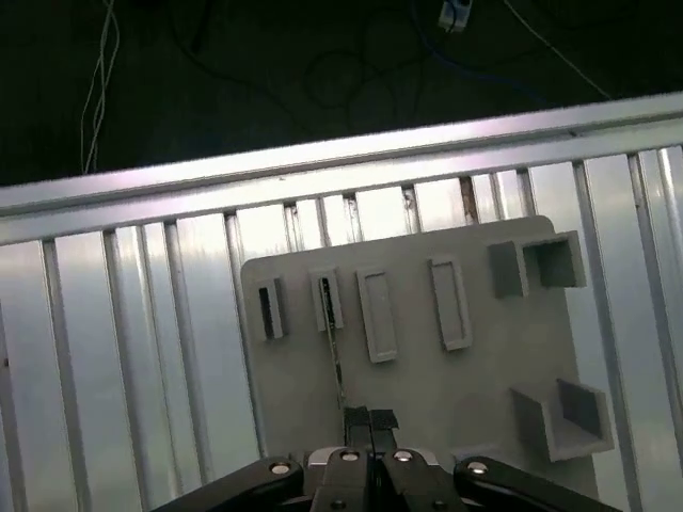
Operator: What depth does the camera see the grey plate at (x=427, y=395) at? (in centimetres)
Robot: 27 cm from the camera.
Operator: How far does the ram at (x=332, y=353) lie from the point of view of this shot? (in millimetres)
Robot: Around 264 mm.
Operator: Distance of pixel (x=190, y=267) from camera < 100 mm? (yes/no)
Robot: no
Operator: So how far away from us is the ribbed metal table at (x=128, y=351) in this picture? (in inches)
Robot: It's roughly 11 in from the lens.
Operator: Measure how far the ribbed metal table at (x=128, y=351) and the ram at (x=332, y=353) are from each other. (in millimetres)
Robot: About 133 mm, straight-line.
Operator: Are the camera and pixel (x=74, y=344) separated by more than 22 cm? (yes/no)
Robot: yes
